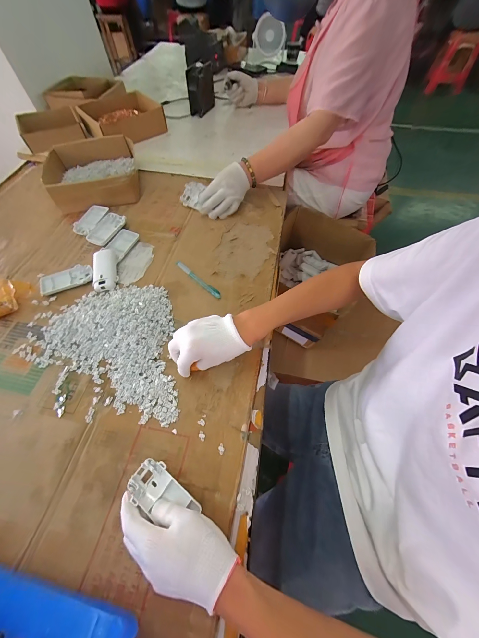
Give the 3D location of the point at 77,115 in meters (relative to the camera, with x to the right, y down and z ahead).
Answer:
(-0.487, -0.612, 0.733)

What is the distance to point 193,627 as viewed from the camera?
0.267 metres

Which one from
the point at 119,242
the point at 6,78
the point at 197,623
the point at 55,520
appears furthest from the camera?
the point at 6,78

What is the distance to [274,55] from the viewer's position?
1003 millimetres

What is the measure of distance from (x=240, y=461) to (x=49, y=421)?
289mm

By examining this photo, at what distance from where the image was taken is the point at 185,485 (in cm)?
32.9

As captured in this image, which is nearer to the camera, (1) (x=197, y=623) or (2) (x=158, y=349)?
(1) (x=197, y=623)

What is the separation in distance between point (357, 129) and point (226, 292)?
564mm

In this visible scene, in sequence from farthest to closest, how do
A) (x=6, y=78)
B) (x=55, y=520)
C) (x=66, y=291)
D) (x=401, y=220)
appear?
(x=401, y=220), (x=6, y=78), (x=66, y=291), (x=55, y=520)

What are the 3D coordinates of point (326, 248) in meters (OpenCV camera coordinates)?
(0.315, -0.255, 0.878)

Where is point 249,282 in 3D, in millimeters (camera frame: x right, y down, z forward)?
(21, -74, 498)

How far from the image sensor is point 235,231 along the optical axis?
1.878ft

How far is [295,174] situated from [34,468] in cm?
89.3

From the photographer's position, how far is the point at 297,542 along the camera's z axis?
0.414 meters

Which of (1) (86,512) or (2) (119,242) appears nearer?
(1) (86,512)

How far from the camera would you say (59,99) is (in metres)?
0.748

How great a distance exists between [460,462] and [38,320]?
0.620 meters

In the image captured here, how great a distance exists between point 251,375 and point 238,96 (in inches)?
36.34

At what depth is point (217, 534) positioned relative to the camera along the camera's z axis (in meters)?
0.262

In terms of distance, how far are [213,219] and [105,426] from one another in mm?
477

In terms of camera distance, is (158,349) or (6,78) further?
(6,78)

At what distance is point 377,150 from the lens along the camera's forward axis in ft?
2.284

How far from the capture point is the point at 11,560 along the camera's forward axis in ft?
0.910
